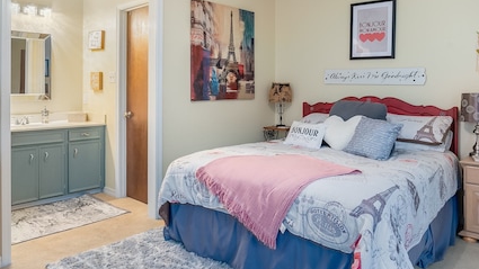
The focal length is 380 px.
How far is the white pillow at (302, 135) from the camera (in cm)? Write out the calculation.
Edges: (286, 135), (324, 135)
Real size ~ 34.6 cm
Apparent size = 324 - 286 = 38 px
Depth = focal length * real size / apparent size = 380 * 34.6 / 38 = 346.0 cm
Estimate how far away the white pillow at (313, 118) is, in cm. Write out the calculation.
Edges: (302, 117), (328, 117)
Real size ~ 26.8 cm
Apparent size = 328 - 302 = 26 px
Depth = focal length * real size / apparent size = 380 * 26.8 / 26 = 391.7 cm
